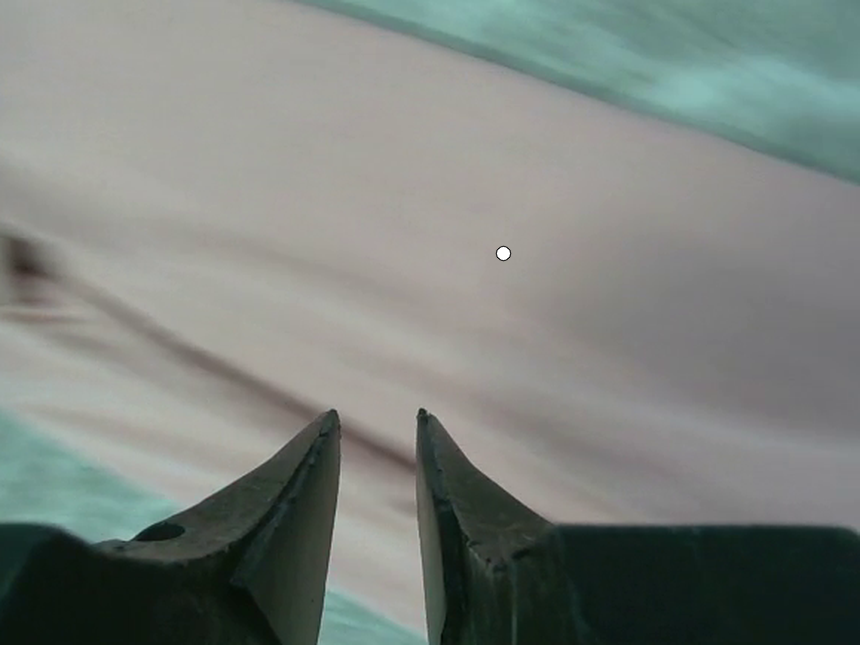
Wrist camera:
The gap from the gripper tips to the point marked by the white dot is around 71 mm.
